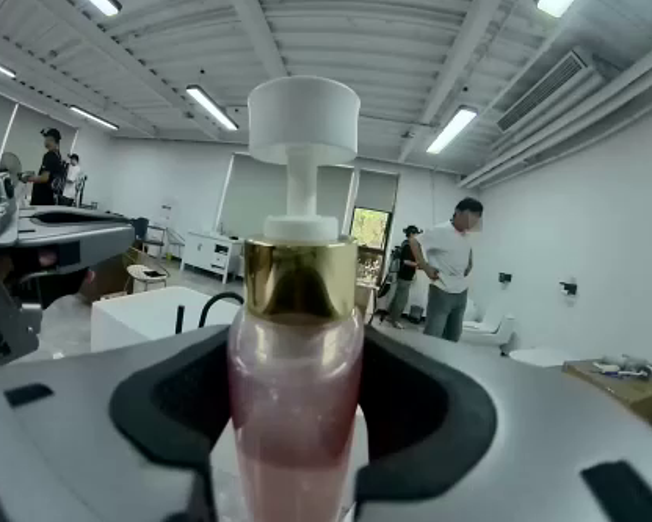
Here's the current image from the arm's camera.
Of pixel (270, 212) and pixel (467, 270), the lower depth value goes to pixel (467, 270).
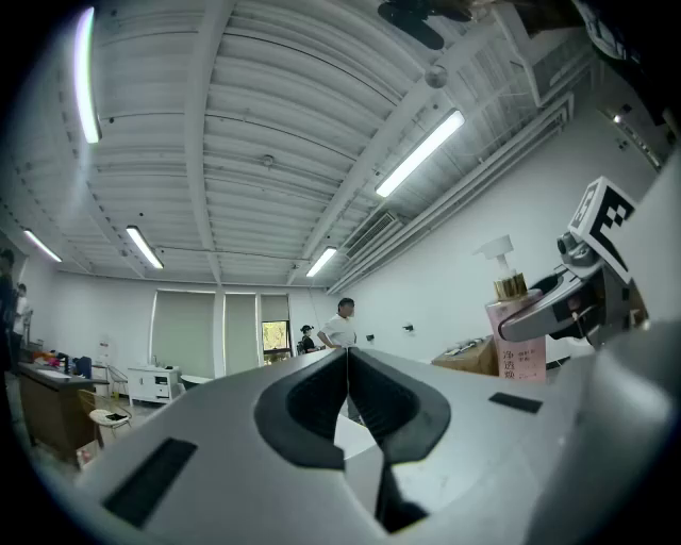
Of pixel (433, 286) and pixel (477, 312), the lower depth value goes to pixel (477, 312).
